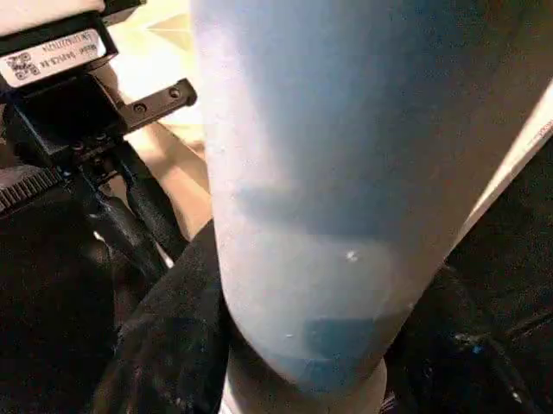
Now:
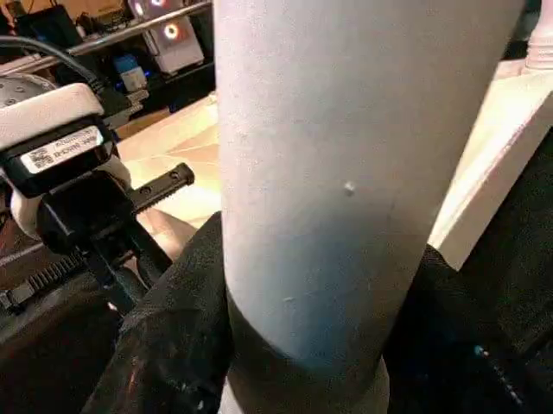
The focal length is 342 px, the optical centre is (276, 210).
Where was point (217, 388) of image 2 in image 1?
on the gripper
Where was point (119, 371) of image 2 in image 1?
on the gripper
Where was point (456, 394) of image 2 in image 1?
on the gripper
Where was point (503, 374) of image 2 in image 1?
on the gripper
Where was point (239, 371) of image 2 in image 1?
on the gripper
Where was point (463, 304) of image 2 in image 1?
on the gripper
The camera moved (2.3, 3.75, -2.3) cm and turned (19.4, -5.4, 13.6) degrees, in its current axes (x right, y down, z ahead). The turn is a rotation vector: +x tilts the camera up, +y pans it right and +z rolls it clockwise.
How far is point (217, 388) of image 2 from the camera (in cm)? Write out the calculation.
Same point in image 1: it moves with the camera, so can't triangulate
Estimated depth ≈ 6.4 cm
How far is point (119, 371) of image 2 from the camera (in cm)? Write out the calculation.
Same point in image 1: it moves with the camera, so can't triangulate
Estimated depth ≈ 5.5 cm
